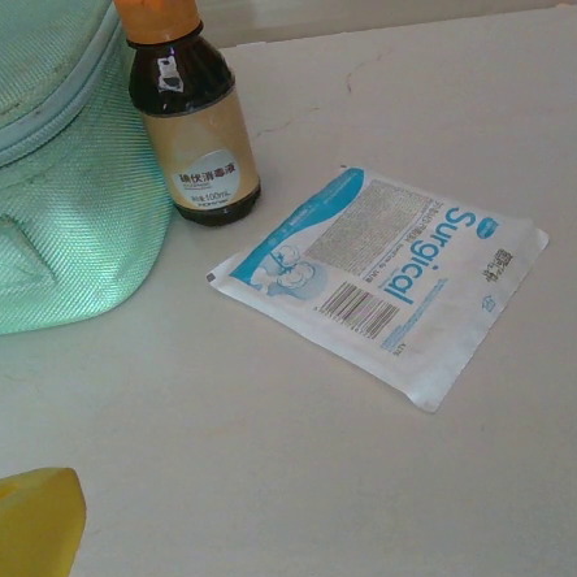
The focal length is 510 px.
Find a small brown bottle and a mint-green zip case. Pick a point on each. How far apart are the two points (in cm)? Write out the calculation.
Small brown bottle: at (190, 130), depth ≈ 20.7 cm
Mint-green zip case: at (5, 169), depth ≈ 16.5 cm
Offset in the image plane ≈ 5.6 cm
Depth offset = 20.7 − 16.5 = 4.2 cm
Distance = √(offset in the image plane² + depth offset²) = √(5.6² + 4.2²) = 7.0 cm
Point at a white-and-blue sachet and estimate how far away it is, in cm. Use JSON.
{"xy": [382, 280], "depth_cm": 20.5}
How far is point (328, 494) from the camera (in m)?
0.158
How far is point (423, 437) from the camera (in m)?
0.165
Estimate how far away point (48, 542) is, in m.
0.085
